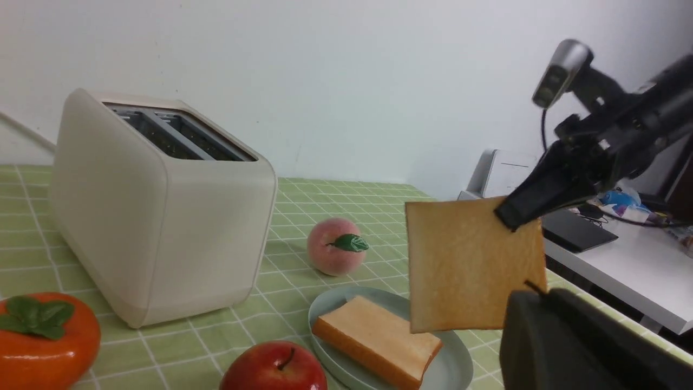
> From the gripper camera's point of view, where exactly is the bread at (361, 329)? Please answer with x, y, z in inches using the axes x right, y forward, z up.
[0.5, 19.6, -5.1]
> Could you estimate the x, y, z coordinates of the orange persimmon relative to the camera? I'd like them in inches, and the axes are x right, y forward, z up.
[-8.2, 13.5, -3.4]
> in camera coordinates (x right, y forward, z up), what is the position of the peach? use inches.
[-0.6, 24.5, -2.3]
